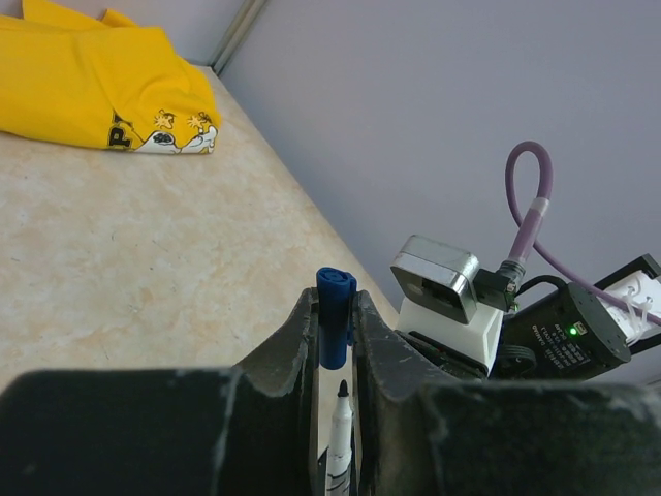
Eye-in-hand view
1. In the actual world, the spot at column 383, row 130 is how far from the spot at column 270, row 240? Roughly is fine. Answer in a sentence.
Going straight from the spot at column 383, row 130 to the spot at column 270, row 240 covers 311mm.
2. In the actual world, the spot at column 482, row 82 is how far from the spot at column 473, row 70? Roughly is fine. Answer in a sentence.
Going straight from the spot at column 482, row 82 to the spot at column 473, row 70 covers 25mm.
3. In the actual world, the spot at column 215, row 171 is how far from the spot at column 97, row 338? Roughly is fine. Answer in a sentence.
Going straight from the spot at column 215, row 171 to the spot at column 97, row 338 covers 355mm.
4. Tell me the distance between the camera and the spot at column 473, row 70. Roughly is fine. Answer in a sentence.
The spot at column 473, row 70 appears at a camera distance of 674mm.
